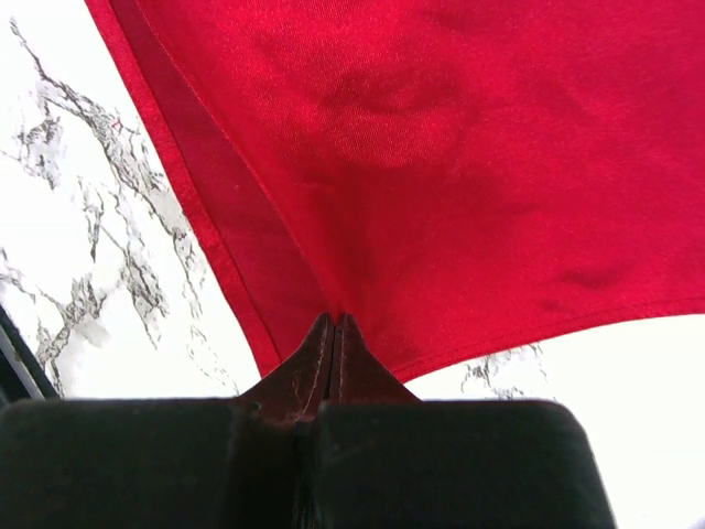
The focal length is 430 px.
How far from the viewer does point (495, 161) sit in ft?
0.506

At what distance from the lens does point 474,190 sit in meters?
0.158

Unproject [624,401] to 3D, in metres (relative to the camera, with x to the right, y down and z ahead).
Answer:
(0.121, 0.061, 0.192)

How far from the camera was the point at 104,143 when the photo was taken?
0.154m

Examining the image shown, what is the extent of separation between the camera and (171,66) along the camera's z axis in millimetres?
144

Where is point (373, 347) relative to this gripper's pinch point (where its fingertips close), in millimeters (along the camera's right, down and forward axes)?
(14, 14, 31)

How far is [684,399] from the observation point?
19.1 centimetres

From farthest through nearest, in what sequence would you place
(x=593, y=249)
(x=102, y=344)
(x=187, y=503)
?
(x=102, y=344), (x=593, y=249), (x=187, y=503)

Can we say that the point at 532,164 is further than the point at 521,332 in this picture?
No

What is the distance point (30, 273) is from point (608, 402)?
253mm

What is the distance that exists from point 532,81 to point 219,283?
0.137 meters

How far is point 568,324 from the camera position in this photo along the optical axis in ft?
0.580

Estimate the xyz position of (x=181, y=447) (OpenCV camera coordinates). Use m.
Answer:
(-0.013, 0.013, 0.032)

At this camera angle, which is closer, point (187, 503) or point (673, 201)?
point (187, 503)

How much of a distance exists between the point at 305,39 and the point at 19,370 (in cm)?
18.8

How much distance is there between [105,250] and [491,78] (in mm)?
158

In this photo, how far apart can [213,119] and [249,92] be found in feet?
0.054

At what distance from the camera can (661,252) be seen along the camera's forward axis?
0.165 metres

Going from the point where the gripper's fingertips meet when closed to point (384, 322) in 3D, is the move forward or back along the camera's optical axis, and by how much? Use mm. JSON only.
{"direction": "forward", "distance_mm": 28}

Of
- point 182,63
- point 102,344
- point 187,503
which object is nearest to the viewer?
point 187,503

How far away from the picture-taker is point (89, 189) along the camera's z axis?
0.160 meters

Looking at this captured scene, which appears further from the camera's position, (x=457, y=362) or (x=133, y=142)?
(x=457, y=362)

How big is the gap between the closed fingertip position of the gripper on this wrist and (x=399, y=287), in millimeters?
35

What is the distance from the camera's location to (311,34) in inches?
5.49

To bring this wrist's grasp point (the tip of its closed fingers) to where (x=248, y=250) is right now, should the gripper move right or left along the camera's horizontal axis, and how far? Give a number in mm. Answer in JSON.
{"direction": "left", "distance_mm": 35}

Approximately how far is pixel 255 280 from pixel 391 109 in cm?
8.2

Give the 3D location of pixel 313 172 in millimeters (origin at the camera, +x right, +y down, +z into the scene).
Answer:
(-15, -34, 157)
